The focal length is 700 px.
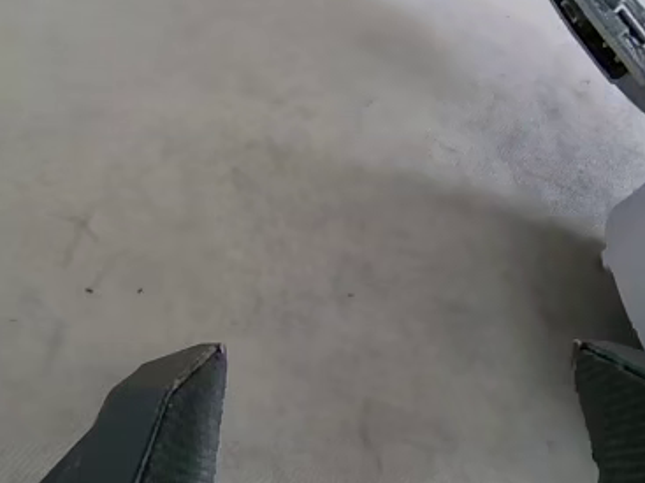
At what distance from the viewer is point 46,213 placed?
13.5cm

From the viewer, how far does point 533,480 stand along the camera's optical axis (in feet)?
0.451

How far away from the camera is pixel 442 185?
0.188m

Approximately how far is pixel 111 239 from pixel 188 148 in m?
0.034

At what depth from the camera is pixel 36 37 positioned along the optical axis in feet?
0.544

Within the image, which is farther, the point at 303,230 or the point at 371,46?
the point at 371,46

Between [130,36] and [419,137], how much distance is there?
8.1 centimetres

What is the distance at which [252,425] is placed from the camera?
0.123 meters

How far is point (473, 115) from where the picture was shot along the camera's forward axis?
21.6 cm

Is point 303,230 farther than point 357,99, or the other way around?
point 357,99

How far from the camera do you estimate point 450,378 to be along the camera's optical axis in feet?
0.483

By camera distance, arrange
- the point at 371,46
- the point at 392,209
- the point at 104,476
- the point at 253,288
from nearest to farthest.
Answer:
the point at 104,476, the point at 253,288, the point at 392,209, the point at 371,46

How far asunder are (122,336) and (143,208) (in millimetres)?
32

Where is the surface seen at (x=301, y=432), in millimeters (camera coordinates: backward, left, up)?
(-126, 4, -36)

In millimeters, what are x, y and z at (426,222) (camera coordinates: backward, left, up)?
(-176, -26, 5)

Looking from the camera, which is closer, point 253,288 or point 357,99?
point 253,288

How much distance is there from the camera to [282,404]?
128 mm

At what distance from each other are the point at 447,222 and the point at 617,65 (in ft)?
0.183

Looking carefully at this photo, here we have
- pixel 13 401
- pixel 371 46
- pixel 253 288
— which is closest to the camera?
pixel 13 401

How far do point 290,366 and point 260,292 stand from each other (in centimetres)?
1.8

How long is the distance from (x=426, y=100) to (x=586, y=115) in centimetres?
7.1

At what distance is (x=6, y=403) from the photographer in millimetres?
110

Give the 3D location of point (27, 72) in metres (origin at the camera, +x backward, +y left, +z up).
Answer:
(-0.158, 0.066, 0.038)
